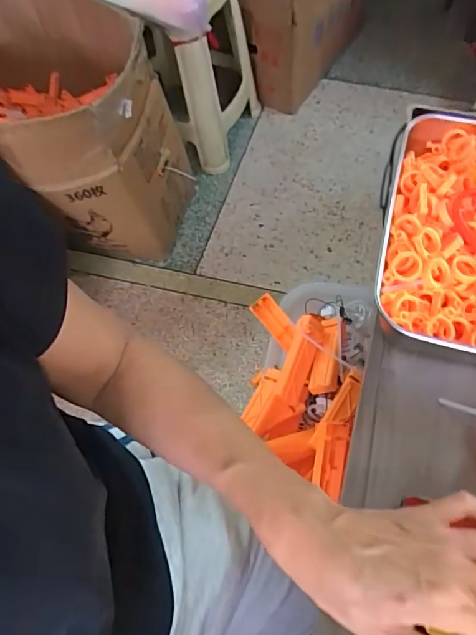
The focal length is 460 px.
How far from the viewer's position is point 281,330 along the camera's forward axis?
61.8cm

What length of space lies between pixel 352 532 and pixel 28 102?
1.494m

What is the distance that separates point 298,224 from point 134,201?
46.6 cm

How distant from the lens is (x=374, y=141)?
58.32 inches

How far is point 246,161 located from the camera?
1472mm

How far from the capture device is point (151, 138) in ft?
3.841

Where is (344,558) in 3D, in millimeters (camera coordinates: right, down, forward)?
(59, 132, 238)

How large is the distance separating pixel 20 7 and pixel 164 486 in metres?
1.380

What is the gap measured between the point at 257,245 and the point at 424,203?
944 millimetres

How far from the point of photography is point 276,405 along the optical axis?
0.541 m

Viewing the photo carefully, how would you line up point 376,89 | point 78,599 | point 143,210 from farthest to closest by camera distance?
point 376,89
point 143,210
point 78,599

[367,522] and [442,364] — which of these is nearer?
[367,522]

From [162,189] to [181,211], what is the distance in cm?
12.0

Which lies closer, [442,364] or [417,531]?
[417,531]

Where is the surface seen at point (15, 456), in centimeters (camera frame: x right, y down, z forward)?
(-9.9, 6.5, 22.7)

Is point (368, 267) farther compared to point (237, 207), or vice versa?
point (237, 207)

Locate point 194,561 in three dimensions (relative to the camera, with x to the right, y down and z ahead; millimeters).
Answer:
(-36, 219, 407)

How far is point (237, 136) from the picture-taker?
1562 millimetres

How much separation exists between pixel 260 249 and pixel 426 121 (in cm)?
88.7

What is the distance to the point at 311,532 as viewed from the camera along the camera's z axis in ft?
0.816

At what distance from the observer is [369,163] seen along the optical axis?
4.747ft

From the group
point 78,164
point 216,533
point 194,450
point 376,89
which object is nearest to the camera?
point 194,450

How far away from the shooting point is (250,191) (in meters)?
1.425
